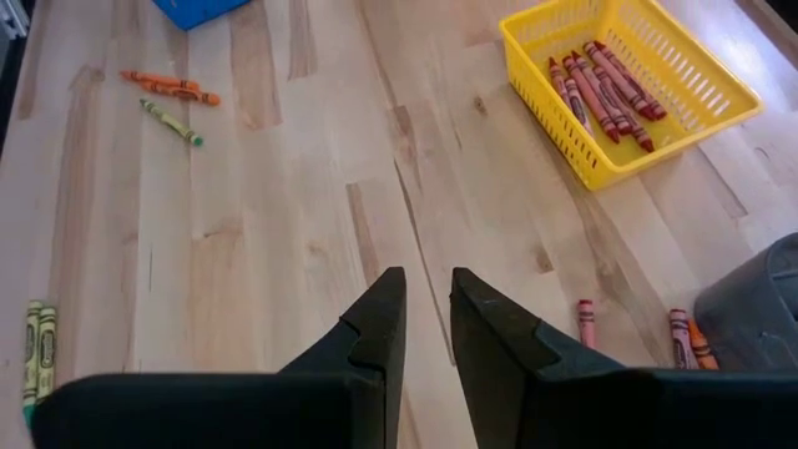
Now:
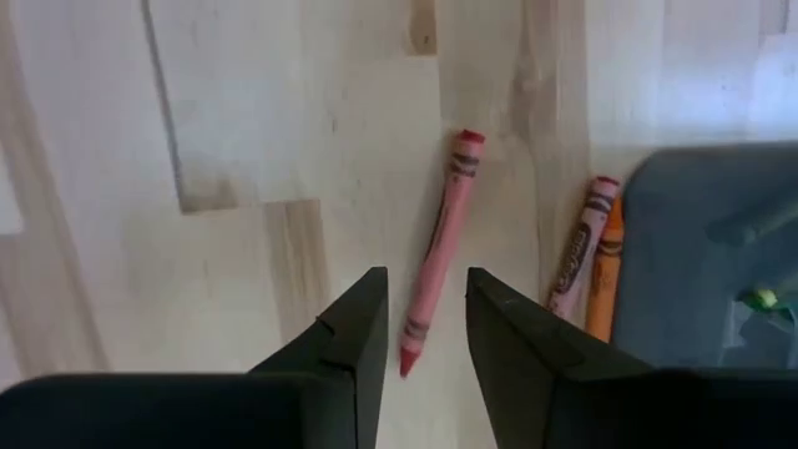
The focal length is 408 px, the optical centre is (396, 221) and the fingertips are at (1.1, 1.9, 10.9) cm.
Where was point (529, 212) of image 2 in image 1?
[636, 338]
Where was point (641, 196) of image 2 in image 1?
[705, 314]
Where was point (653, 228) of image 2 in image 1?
[727, 332]
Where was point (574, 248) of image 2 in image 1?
[677, 355]
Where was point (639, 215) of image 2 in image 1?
[710, 326]
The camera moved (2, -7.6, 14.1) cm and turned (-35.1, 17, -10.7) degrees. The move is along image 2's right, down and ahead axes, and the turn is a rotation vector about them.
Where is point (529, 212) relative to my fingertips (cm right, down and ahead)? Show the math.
Same point in image 1: (636, 338)
Lens distortion: small
Without the rotation = (636, 338) rotated by (35.1, -17, 10.7) degrees = (491, 109)
Parallax in y = 109 - 212 = -103 px
Pixels from centre = 109 - 221 = -112 px
Depth = (focal length * move down - pixels from centre * move ahead) / parallax = (408 * (-7.6) - (-112) * 14.1) / (-103) = (-3100.8 - (-1579.2)) / (-103) = -1521.6 / (-103) = 14.8 cm
Right of the camera = (x - centre x) * depth / focal length = (529 - 396) * 14.8 / 408 = 4.8 cm
Down from the camera = (y - centre y) * depth / focal length = (212 - 221) * 14.8 / 408 = -0.3 cm
From the fingertips = (right, down, depth) - fingertips = (4.8, -0.3, 14.8) - (1.1, 1.9, 10.9) = (3.7, -2.2, 3.9) cm
Between the fingers? no
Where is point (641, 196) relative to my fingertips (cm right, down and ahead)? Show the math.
Same point in image 1: (705, 314)
Lens distortion: small
Without the rotation = (705, 314) rotated by (35.1, -17, 10.7) degrees = (551, 99)
Parallax in y = 99 - 196 = -97 px
Pixels from centre = 99 - 221 = -122 px
Depth = (focal length * move down - pixels from centre * move ahead) / parallax = (408 * (-7.6) - (-122) * 14.1) / (-97) = (-3100.8 - (-1720.2)) / (-97) = -1380.6 / (-97) = 14.2 cm
Right of the camera = (x - centre x) * depth / focal length = (641 - 396) * 14.2 / 408 = 8.5 cm
Down from the camera = (y - centre y) * depth / focal length = (196 - 221) * 14.2 / 408 = -0.9 cm
From the fingertips = (right, down, depth) - fingertips = (8.5, -0.9, 14.2) - (1.1, 1.9, 10.9) = (7.4, -2.8, 3.3) cm
Between the fingers? no
